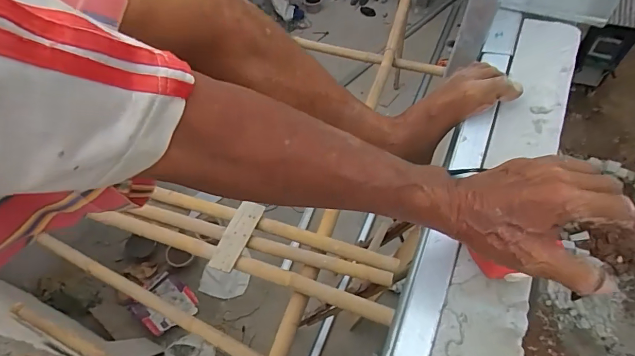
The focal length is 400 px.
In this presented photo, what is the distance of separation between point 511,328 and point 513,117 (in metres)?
0.25

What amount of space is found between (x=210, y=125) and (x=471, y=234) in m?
0.20

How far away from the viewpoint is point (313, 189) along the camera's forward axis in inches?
11.22

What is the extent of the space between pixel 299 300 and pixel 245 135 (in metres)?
1.42

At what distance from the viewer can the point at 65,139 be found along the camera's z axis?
0.613ft

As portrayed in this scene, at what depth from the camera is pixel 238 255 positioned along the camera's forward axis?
65.01 inches

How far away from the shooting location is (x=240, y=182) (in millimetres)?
276

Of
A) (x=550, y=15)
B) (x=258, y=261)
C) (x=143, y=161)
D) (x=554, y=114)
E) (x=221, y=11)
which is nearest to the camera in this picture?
(x=143, y=161)

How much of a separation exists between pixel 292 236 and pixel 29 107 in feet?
5.11

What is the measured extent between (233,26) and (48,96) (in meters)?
0.20

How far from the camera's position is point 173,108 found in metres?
0.24

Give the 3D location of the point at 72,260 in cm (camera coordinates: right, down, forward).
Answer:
(-115.3, 38.9, 185.8)

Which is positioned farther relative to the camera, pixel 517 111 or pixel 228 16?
pixel 517 111

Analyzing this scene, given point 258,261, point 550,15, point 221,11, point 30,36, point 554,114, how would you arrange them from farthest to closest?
point 258,261 → point 550,15 → point 554,114 → point 221,11 → point 30,36

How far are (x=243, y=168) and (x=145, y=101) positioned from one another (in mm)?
76

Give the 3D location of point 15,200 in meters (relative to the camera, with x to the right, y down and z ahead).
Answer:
(-0.244, 0.019, 0.320)

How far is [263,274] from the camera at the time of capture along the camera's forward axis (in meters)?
1.62

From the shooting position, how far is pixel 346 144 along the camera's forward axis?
0.945 feet

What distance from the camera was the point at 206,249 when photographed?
169.3cm

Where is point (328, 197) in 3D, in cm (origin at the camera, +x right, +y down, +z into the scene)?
(0.8, 1.5, 29.6)

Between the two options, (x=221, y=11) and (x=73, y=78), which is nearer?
(x=73, y=78)

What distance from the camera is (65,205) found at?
342 millimetres

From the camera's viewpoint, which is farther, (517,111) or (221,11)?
(517,111)
